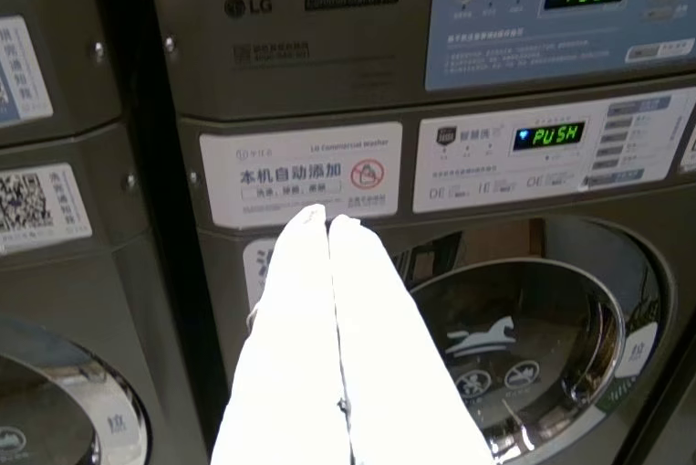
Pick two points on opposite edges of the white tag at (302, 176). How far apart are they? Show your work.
Real size ≈ 19.1 cm
Edge pixels: (206, 182), (399, 170)
Apparent size = √((399 − 206)² + (182 − 170)²) = 193 px
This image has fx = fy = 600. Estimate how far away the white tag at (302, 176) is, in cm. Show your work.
Distance from the camera = focal length × real size ÷ apparent size = 600 × 19.1 ÷ 193 = 59.4 cm
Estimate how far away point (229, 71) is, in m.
0.516
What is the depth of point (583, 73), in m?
0.544
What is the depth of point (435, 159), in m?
0.586
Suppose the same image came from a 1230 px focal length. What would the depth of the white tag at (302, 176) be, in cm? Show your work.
Distance from the camera = focal length × real size ÷ apparent size = 1230 × 19.1 ÷ 193 = 121.7 cm
